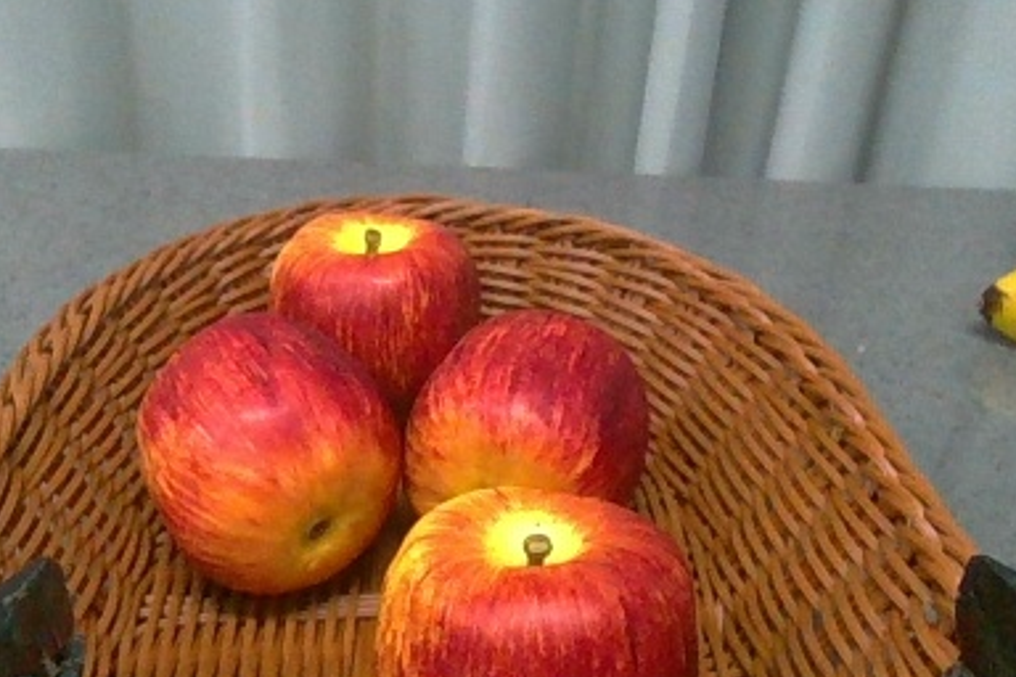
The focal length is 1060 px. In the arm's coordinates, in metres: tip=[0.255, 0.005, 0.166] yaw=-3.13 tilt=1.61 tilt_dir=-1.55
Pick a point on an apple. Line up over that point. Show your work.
Apple: at (271, 442)
Spot straight below the gripper: below the picture
Error right in the picture ~ -0.040 m
Error up in the picture ~ 0.139 m
Picture right, in the arm's axes = (cos(yaw), sin(yaw)) = (cos(-3.13), sin(-3.13)) = (-1.000, -0.012)
Picture up, in the arm's axes = (-sin(yaw), cos(yaw)) = (0.012, -1.000)
Move = error right * picture right + error up * picture up = -0.040 * (-1.000, -0.012) + 0.139 * (0.012, -1.000) = (0.042, -0.139) m
Target = tip + move = (0.255, 0.005) + (0.042, -0.139) = (0.297, -0.134) m
Length of the move = sqrt(0.042**2 + (-0.139)**2) = 0.145 m
Already lined up (within 0.02 m)? 0.145 >= 0.02, so no
